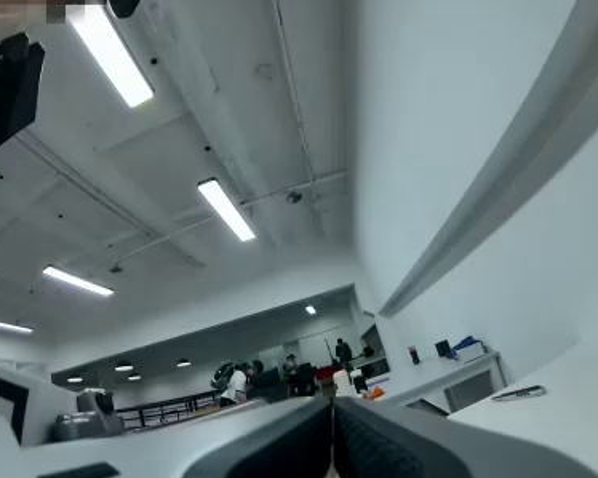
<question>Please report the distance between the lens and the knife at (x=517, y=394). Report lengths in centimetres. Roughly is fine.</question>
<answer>around 40 cm</answer>
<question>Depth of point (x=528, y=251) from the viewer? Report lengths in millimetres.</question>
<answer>around 729 mm</answer>
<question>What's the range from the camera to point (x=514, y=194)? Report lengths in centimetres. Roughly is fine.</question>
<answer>around 76 cm</answer>
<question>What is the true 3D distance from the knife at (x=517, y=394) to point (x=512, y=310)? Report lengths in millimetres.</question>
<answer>around 634 mm</answer>
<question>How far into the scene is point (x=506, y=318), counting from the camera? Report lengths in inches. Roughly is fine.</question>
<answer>around 36 in</answer>
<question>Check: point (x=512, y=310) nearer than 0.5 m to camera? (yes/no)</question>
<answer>no</answer>
